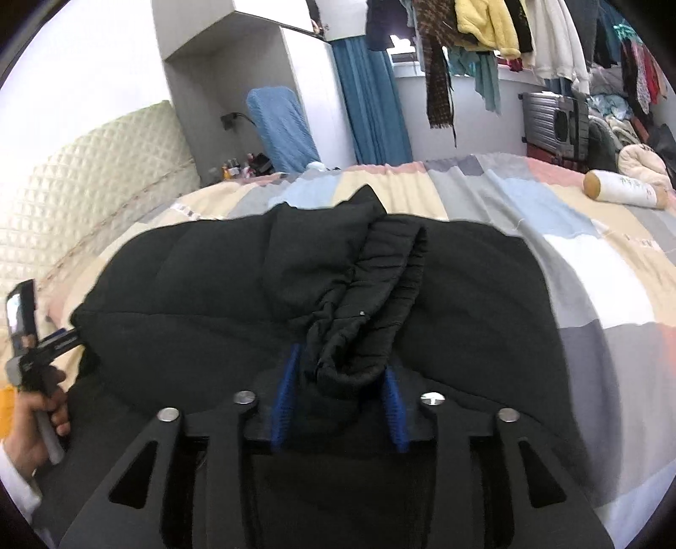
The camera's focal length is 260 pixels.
> How far does point (532, 152) lie from the point of view of this shot? I need it in millimeters. Format: JSON
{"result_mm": 1284}
> Calculate the distance from point (390, 386) to point (526, 126). I need it in millimeters. Format: JSON
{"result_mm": 2137}
> point (357, 296) further than 60 mm from cam
Format: JSON
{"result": true}
> I want to know how far point (338, 331) is from the camera. I need it in millimeters. Format: JSON
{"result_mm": 111}
> In terms of distance from the camera, by what margin does point (424, 110) exceed point (390, 386)? I need it in millimeters. Format: JSON
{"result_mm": 1428}
